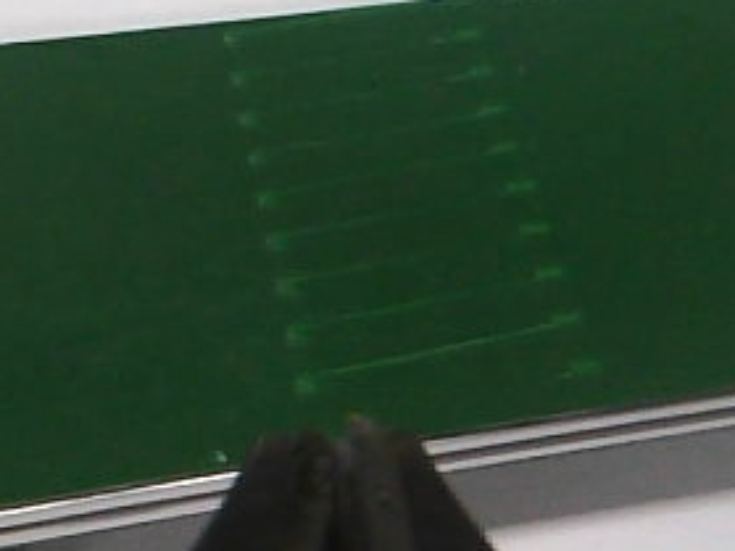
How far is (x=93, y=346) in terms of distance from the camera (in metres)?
0.34

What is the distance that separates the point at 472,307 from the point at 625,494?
0.09 metres

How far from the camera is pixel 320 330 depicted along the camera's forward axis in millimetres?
343

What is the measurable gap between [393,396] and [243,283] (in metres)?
0.05

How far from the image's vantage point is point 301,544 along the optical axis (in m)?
0.10

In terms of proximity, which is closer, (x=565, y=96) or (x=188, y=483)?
(x=188, y=483)

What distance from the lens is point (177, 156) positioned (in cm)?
37.0

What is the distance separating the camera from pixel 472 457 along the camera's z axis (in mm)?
339

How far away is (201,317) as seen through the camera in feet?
1.12

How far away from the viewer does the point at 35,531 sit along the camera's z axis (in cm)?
32.1

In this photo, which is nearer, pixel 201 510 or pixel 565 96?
pixel 201 510

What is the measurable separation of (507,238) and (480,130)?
3.9 cm

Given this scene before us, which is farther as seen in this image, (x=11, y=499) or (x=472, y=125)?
(x=472, y=125)

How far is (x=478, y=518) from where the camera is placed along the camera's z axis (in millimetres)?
396

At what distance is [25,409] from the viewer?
0.32 meters

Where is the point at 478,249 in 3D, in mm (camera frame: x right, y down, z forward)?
(31, -7, 360)

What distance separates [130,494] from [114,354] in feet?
0.12

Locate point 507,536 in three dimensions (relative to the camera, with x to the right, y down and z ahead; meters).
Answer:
(0.042, 0.078, 0.391)

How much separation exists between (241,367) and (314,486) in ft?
0.74

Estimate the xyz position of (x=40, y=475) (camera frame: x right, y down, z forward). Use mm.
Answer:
(-79, 49, 315)

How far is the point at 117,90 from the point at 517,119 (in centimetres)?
12.0
